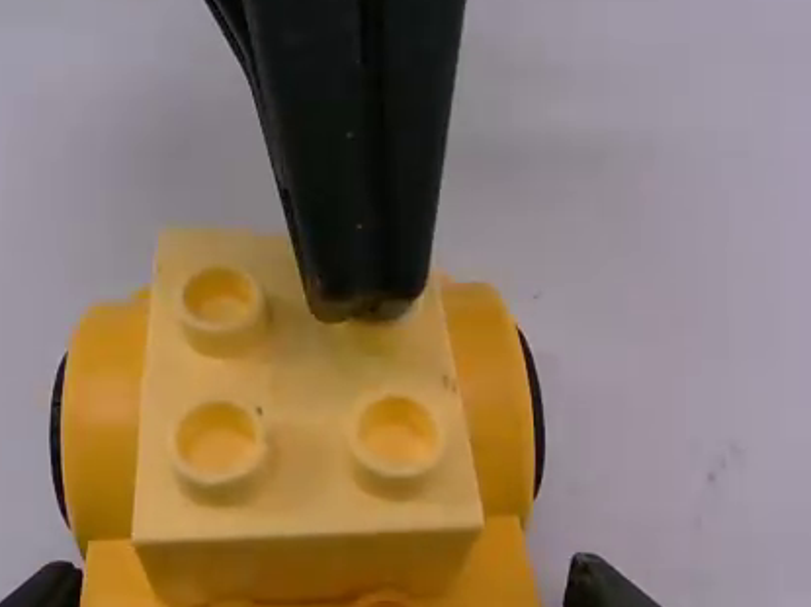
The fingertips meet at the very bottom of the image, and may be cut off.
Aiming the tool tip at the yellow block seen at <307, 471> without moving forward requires 0 centimetres left and 3 centimetres up.
